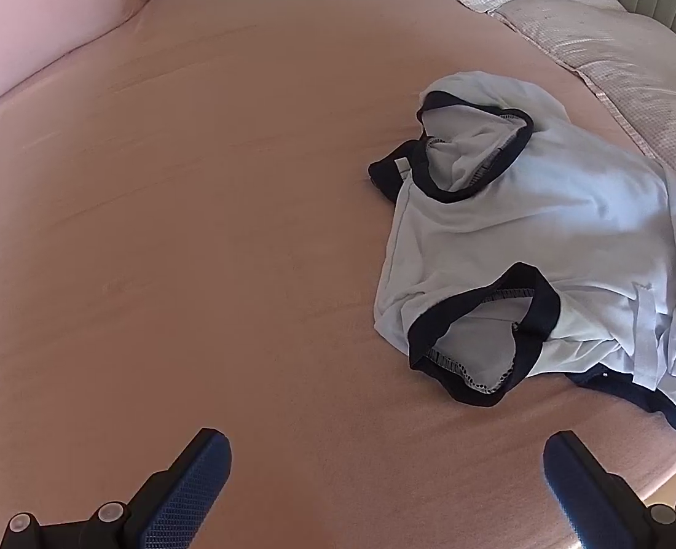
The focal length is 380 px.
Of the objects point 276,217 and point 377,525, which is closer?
point 377,525

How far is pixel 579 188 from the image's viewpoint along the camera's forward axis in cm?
20.1

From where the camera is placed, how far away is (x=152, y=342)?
211 millimetres

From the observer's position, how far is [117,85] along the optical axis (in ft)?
1.347

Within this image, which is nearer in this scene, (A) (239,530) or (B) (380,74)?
(A) (239,530)

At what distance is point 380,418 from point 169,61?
0.512m

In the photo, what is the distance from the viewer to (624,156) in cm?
19.5

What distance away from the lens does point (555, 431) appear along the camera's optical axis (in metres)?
0.167

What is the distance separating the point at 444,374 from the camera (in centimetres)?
18.0

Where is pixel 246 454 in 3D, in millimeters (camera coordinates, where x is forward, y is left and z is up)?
(175, 49, -90)

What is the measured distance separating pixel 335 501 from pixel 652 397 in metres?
0.197

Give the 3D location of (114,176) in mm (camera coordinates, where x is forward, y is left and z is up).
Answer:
(299, 207, 95)

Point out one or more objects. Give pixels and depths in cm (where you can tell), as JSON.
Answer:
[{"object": "long pink bolster", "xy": [11, 25]}, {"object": "crumpled light blue shirt", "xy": [564, 246], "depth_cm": 19.1}, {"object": "round pink bed", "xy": [177, 221], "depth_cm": 26.0}]

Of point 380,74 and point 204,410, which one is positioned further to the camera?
point 380,74

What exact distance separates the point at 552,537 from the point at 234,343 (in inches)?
8.07

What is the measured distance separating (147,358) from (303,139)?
204 millimetres

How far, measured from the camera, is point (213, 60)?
1.335 ft

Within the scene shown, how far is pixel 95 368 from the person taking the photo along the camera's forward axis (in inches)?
8.02
